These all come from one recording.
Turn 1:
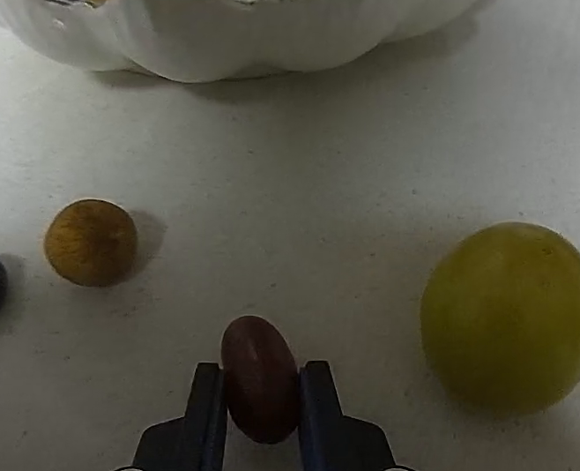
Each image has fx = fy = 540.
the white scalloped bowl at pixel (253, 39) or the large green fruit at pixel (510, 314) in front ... large green fruit
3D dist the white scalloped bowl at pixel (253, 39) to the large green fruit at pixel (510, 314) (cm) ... 11
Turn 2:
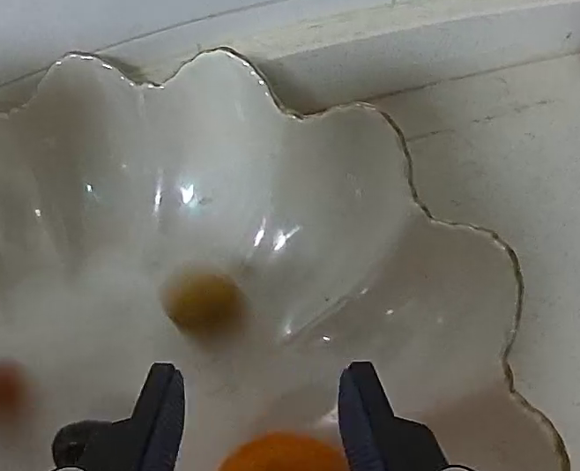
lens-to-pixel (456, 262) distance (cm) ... 16
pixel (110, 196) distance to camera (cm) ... 22
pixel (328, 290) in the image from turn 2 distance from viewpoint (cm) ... 19
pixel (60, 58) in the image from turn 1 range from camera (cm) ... 19
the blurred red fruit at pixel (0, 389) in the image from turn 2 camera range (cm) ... 20
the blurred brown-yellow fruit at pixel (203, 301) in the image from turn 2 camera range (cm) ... 21
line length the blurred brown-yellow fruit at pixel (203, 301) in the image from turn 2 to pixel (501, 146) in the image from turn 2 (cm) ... 16
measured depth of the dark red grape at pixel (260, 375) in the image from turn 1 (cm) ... 12
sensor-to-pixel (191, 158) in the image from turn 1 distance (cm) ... 19
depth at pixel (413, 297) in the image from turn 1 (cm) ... 16
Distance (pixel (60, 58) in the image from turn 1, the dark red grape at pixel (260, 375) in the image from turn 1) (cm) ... 15
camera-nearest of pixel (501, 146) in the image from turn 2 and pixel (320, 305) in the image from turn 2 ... pixel (320, 305) in the image from turn 2
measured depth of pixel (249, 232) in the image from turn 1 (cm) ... 17
